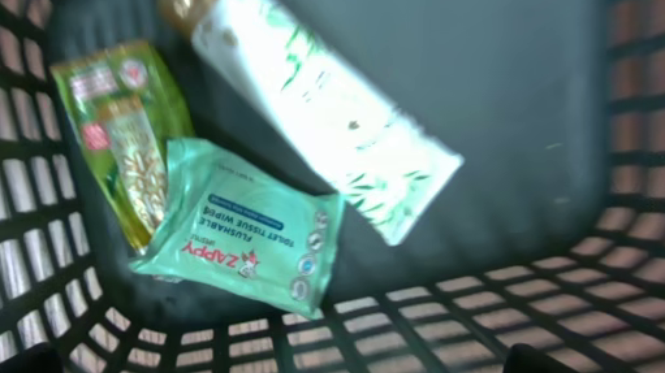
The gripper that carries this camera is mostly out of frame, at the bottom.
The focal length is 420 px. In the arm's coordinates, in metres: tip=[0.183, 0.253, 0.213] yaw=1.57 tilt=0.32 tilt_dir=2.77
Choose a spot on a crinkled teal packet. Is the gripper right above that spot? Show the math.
Crinkled teal packet: pixel (245, 235)
Where the gripper would land: (242, 234)
Gap right in the image: about 0.002 m
Gap up in the image: about -0.001 m
Image right, in the arm's axes = (cos(yaw), sin(yaw)) = (cos(1.57), sin(1.57)) = (0.001, 1.000)
Image up, in the arm's axes = (-sin(yaw), cos(yaw)) = (-1.000, 0.001)
Move = gap right * image right + gap up * image up = 0.002 * (0.001, 1.000) + (-0.001) * (-1.000, 0.001) = (0.001, 0.002) m
New position = tip + move = (0.183, 0.253) + (0.001, 0.002) = (0.184, 0.255) m
Distance to move = sqrt(0.001^2 + 0.002^2) = 0.002 m
Lined up (within 0.02 m)? 0.002 < 0.02, so yes
